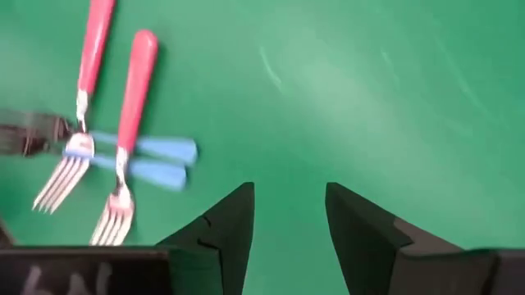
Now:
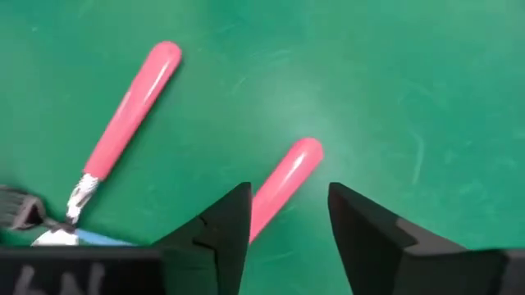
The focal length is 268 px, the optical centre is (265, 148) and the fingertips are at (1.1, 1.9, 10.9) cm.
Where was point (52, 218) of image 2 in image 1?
[72, 127]
